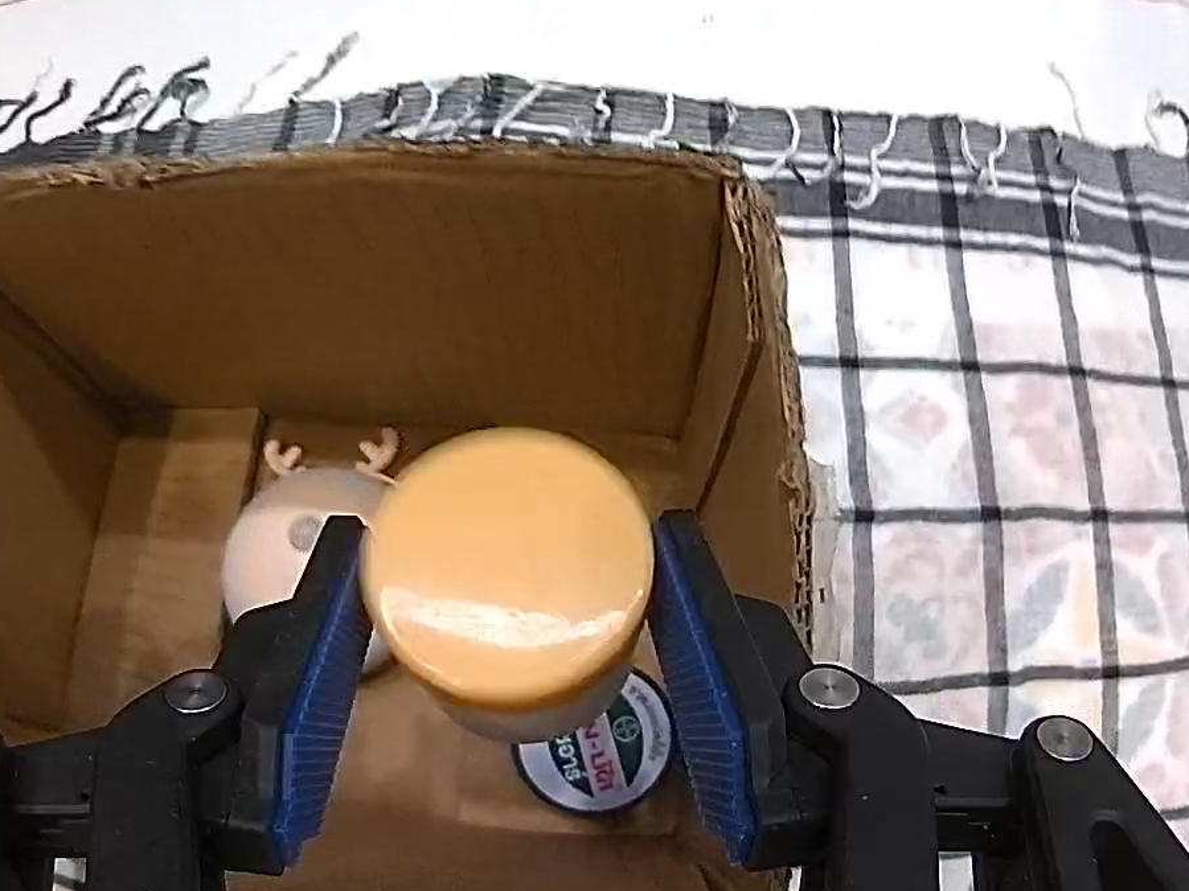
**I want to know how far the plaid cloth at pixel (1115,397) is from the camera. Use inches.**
10.4in

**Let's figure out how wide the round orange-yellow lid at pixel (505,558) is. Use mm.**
38mm

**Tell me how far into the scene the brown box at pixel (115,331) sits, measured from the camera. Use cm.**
24.6cm

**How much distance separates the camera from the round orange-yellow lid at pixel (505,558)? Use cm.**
10.3cm

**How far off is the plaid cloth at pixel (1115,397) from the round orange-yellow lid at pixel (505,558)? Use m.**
0.296m

